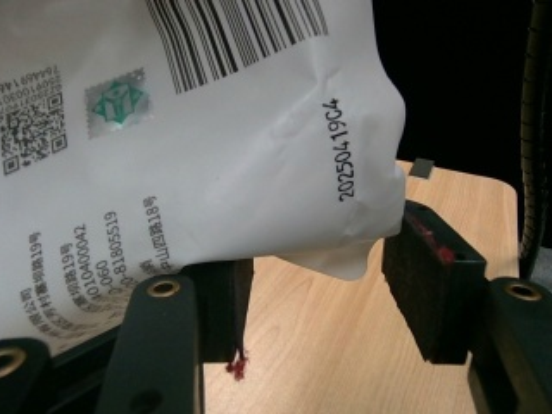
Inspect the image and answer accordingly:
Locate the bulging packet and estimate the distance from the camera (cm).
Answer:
[219,130], 7.3 cm

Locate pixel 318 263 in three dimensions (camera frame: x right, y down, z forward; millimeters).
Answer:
(10, 13, 88)

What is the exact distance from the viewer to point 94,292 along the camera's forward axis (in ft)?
0.25

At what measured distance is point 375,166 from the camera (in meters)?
0.07

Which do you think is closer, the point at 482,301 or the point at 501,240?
the point at 482,301

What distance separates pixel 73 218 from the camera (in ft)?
0.25

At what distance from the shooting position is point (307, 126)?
70 mm

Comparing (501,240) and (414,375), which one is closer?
(414,375)

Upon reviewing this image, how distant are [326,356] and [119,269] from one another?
169mm

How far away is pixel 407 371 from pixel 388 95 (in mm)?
180

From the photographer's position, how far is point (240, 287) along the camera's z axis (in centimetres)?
7.9

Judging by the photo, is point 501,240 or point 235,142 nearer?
point 235,142

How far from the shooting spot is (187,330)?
0.06 meters

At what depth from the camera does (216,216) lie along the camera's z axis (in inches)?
2.78

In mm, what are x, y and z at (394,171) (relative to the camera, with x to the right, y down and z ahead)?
(24, -7, 77)

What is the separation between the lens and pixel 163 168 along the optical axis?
7.4cm

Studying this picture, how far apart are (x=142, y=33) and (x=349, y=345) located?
0.20 meters

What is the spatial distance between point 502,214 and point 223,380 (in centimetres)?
28.1
